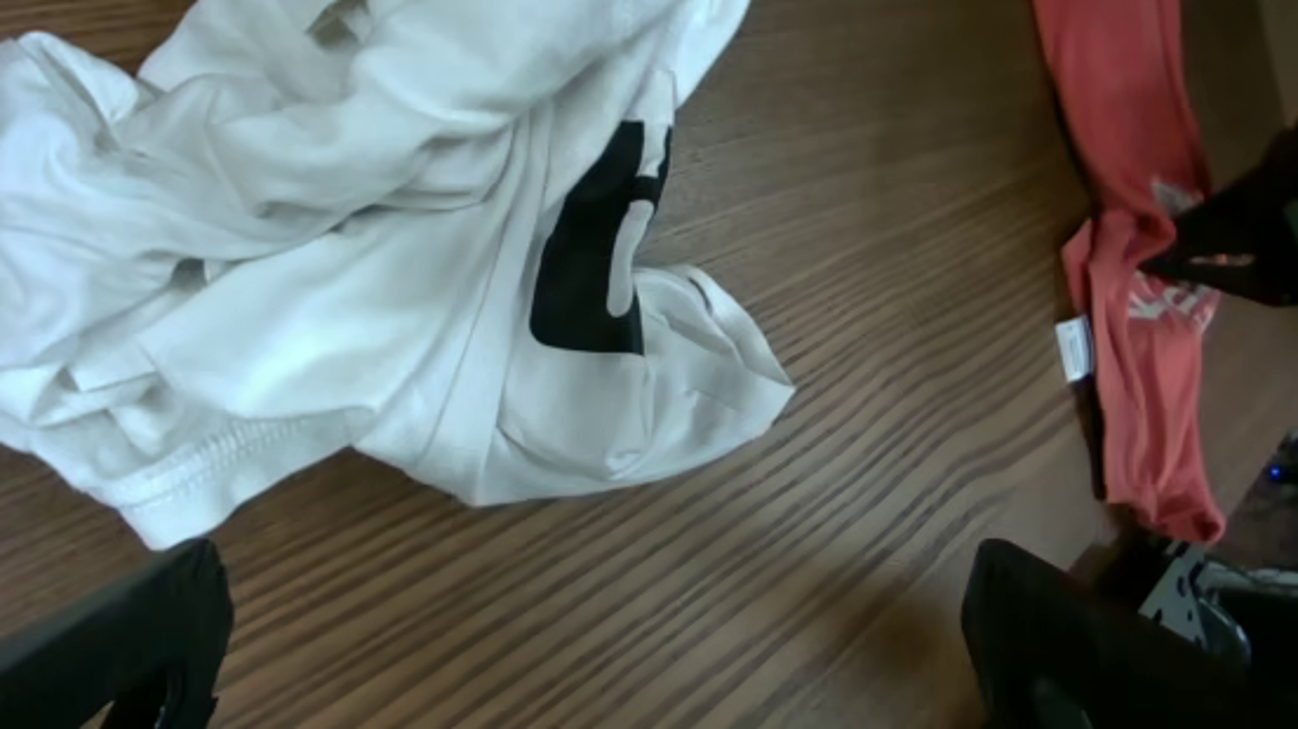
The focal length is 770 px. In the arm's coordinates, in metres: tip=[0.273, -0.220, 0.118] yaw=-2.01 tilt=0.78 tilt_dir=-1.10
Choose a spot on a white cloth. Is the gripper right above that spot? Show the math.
White cloth: at (196, 259)
Spot straight below the gripper: (344, 484)
Error right in the picture ≈ -0.042 m
Error up in the picture ≈ 0.054 m
Picture right, in the arm's axes = (cos(yaw), sin(yaw)) = (cos(-2.01), sin(-2.01)) = (-0.425, -0.905)
Picture up, in the arm's axes = (-sin(yaw), cos(yaw)) = (0.905, -0.425)
Move = error right × picture right + error up × picture up = -0.042 × (-0.425, -0.905) + 0.054 × (0.905, -0.425) = (0.067, 0.015) m
Goal = tip + move = (0.273, -0.220) + (0.067, 0.015) = (0.340, -0.205) m
Distance to move = √(0.067² + 0.015²) = 0.069 m
Lined up (within 0.02 m)? 0.069 ≥ 0.02, so no
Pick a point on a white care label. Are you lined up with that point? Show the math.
White care label: at (1075, 332)
Spot straight below the gripper: (344, 484)
Error right in the picture ≈ 0.392 m
Error up in the picture ≈ 0.066 m
Picture right, in the arm's axes = (cos(yaw), sin(yaw)) = (cos(-2.01), sin(-2.01)) = (-0.425, -0.905)
Picture up, in the arm's axes = (-sin(yaw), cos(yaw)) = (0.905, -0.425)
Move = error right × picture right + error up × picture up = 0.392 × (-0.425, -0.905) + 0.066 × (0.905, -0.425) = (-0.107, -0.383) m
Goal = tip + move = (0.273, -0.220) + (-0.107, -0.383) = (0.166, -0.603) m
Distance to move = √((-0.107)² + (-0.383)²) = 0.398 m
Lined up (within 0.02 m)? 0.398 ≥ 0.02, so no
